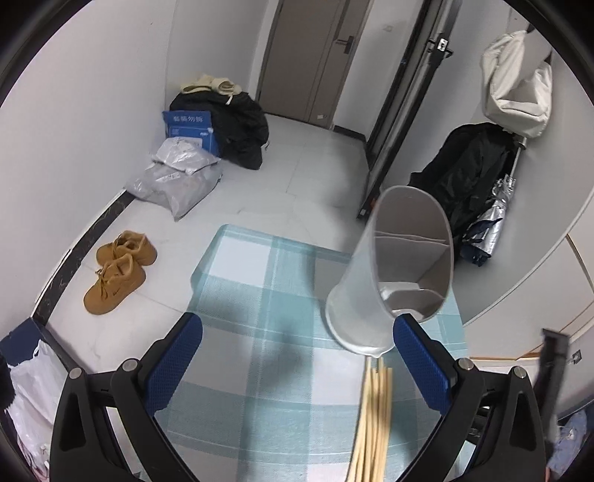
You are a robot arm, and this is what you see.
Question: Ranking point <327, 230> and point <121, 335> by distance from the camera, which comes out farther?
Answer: point <327, 230>

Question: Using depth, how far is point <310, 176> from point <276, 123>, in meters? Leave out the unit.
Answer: 1.00

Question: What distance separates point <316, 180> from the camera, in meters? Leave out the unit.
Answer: 1.36

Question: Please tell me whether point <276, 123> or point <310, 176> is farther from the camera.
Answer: point <276, 123>

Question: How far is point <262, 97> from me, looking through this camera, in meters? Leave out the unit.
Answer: 2.01

